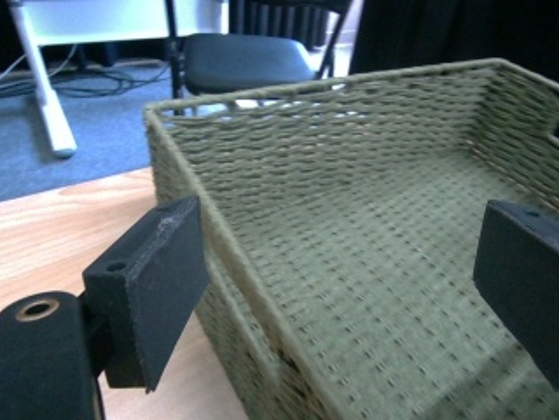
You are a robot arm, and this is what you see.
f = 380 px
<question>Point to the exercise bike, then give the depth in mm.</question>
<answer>I can't spot any exercise bike.</answer>
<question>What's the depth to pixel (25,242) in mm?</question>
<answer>303 millimeters</answer>
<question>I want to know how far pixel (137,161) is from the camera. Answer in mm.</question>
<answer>1385 millimeters</answer>
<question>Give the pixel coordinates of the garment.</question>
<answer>I can't see the garment here.</answer>
